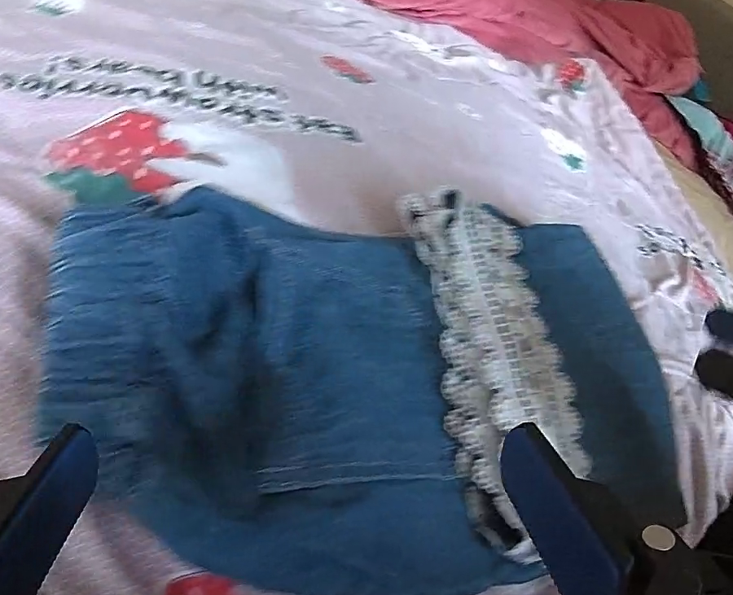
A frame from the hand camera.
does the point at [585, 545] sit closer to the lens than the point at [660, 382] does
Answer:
Yes.
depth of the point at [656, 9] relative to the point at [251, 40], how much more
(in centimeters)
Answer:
77.4 centimetres more distance.
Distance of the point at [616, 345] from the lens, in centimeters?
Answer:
It's about 30.0 centimetres away.
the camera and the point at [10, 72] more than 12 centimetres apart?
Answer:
Yes.
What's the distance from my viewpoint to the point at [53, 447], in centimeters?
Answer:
It's 8.3 centimetres away.
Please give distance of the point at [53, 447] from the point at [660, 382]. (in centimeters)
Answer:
They're about 34.8 centimetres apart.
